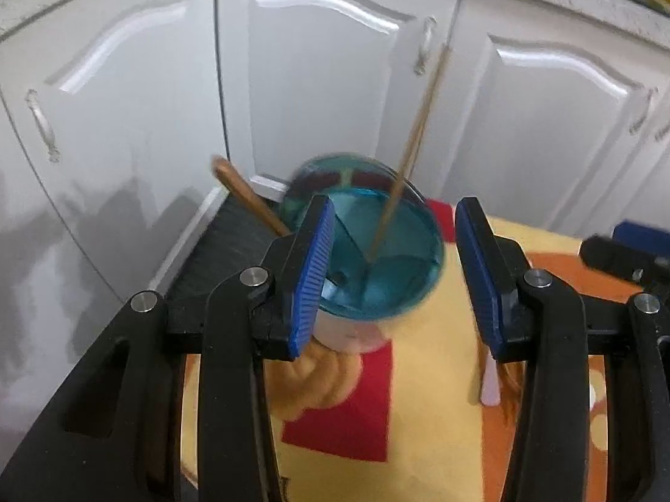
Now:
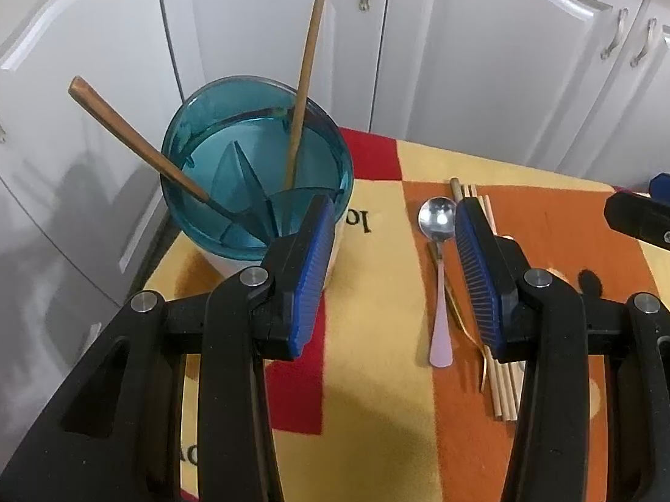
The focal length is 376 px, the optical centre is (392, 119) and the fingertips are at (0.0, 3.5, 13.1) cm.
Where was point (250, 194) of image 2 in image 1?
[344, 257]
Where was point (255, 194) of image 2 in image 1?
[352, 259]
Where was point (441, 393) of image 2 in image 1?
[487, 427]
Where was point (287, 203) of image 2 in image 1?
[380, 269]
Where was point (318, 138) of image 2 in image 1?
[411, 213]
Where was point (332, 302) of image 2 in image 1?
[396, 346]
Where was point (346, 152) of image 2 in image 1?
[439, 228]
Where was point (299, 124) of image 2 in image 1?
[396, 200]
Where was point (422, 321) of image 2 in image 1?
[474, 365]
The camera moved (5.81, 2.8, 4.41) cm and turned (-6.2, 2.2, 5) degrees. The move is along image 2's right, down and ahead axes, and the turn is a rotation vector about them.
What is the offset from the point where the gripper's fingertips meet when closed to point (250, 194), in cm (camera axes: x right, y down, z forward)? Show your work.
Same point in image 1: (344, 257)
Lens distortion: too large to triangulate
Depth ~ 25.3 cm
Right of the camera ~ -10.2 cm
Down from the camera ~ 5.4 cm
From the fingertips = (right, down, depth) - fingertips = (-10.2, 5.4, 25.3) - (0.0, 3.5, 13.1) = (-10.2, 1.9, 12.2) cm
Between the fingers? no
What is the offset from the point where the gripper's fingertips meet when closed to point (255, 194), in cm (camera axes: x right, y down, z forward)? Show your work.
Same point in image 1: (352, 259)
Lens distortion: small
With the camera's turn undone = (352, 259) rotated by (6.2, -2.2, -5) degrees = (349, 218)
Disparity in x = 349 - 255 = 94 px
Pixels from centre = 349 - 392 = -43 px
Depth = (focal length * move right - pixels from centre * move ahead) / disparity = (376 * 5.81 - (-43) * 4.41) / 94 = (2184.56 - (-189.63)) / 94 = 2374.19 / 94 = 25.3 cm
Right of the camera ~ -9.8 cm
Down from the camera ~ 5.4 cm
From the fingertips = (right, down, depth) - fingertips = (-9.8, 5.4, 25.3) - (0.0, 3.5, 13.1) = (-9.8, 1.9, 12.2) cm
Between the fingers? no
